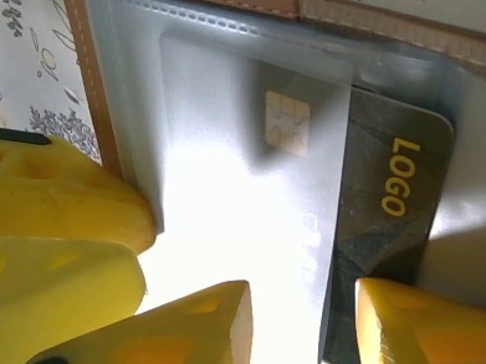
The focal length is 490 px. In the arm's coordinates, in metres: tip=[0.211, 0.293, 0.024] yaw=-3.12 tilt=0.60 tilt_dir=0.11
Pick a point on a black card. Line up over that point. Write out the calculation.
Black card: at (398, 149)
Where the gripper would land: (327, 277)
Offset right in the image ≈ 0.012 m
Offset up in the image ≈ 0.035 m
Image right, in the arm's axes = (cos(yaw), sin(yaw)) = (cos(-3.12), sin(-3.12)) = (-1.000, -0.022)
Image up, in the arm's axes = (-sin(yaw), cos(yaw)) = (0.022, -1.000)
Move = offset right · image right + offset up · image up = 0.012 · (-1.000, -0.022) + 0.035 · (0.022, -1.000) = (-0.011, -0.035) m
New position = tip + move = (0.211, 0.293) + (-0.011, -0.035) = (0.200, 0.258) m
Distance to move = √((-0.011)² + (-0.035)²) = 0.037 m
Lined up already (within 0.02 m)? 0.037 ≥ 0.02, so no
